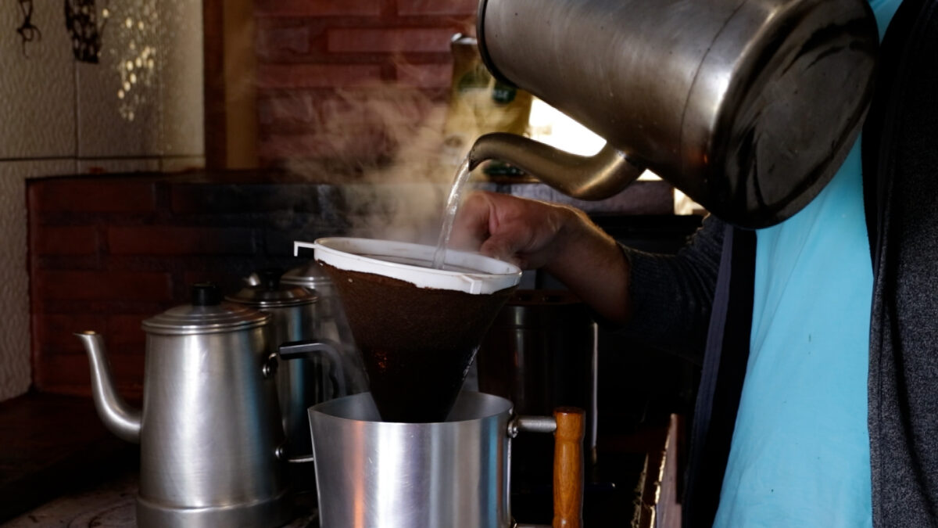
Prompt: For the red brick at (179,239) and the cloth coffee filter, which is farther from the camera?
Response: The red brick

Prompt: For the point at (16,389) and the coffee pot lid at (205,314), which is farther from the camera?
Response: The point at (16,389)

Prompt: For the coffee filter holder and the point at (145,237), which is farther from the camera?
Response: The point at (145,237)

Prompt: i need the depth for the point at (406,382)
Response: 1.17 metres

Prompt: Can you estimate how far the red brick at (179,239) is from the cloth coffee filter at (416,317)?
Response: 0.96 metres

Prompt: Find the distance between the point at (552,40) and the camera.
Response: 1.04 metres

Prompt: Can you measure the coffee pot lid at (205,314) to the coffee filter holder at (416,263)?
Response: 0.18 metres

